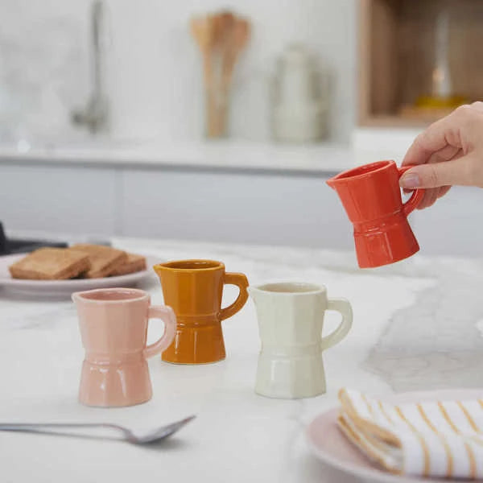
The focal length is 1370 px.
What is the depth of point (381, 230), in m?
1.111
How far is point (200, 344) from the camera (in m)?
1.064
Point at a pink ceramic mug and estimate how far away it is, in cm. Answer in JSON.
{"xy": [118, 344], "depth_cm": 97.1}
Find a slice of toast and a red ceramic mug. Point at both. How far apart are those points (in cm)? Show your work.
Slice of toast: at (51, 265), depth ≈ 128.9 cm
Red ceramic mug: at (377, 212), depth ≈ 110.3 cm
Gap across the image ≈ 29.3 cm
Depth gap = 128.9 - 110.3 = 18.6 cm
Straight-line distance = sqrt(gap across the image^2 + depth gap^2) = sqrt(29.3^2 + 18.6^2) = 34.7 cm
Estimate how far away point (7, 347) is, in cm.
112.0
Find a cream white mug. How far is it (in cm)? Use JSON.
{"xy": [295, 337], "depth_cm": 98.2}
